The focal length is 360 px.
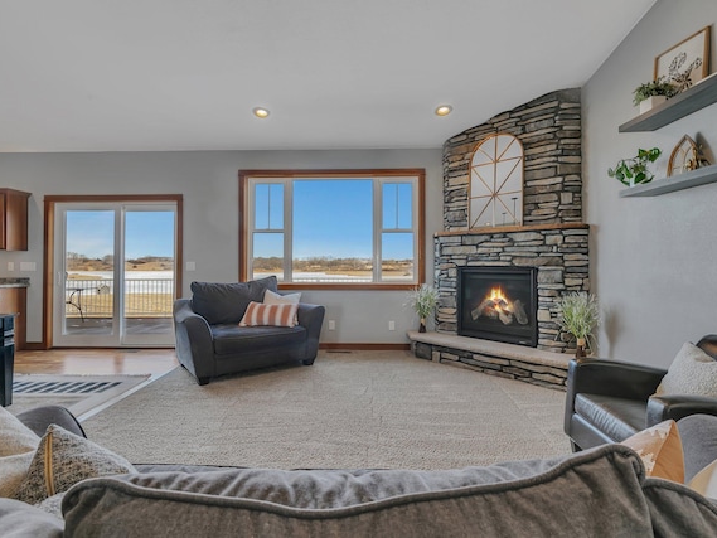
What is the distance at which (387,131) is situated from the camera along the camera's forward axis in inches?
164

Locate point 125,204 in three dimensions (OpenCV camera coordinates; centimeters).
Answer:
(-310, -85, 466)

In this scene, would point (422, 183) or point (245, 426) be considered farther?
point (422, 183)

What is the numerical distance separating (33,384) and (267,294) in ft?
7.39

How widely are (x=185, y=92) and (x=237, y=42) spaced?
970 millimetres

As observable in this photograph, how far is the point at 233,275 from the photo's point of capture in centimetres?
463

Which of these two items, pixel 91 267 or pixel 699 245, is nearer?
pixel 699 245

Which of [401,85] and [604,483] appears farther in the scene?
[401,85]

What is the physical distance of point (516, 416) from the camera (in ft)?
8.52

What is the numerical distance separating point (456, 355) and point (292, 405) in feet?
6.29

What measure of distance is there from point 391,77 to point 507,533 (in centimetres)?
345

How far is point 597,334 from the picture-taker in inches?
130

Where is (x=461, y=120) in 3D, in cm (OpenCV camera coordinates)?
(111, -161, 392)

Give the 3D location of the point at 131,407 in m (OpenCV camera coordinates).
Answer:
(-1.73, 1.05, 2.68)

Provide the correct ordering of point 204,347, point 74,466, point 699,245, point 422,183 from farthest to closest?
point 422,183, point 204,347, point 699,245, point 74,466

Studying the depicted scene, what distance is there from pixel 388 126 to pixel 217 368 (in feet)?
10.2

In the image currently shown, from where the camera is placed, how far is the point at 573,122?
11.5 feet

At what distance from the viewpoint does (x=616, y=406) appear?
1727 millimetres

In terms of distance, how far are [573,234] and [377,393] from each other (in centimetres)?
233

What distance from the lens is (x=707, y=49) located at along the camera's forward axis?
2.13 metres

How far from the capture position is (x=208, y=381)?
3217 mm

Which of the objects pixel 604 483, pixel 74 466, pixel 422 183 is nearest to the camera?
pixel 604 483

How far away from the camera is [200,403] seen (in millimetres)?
2762
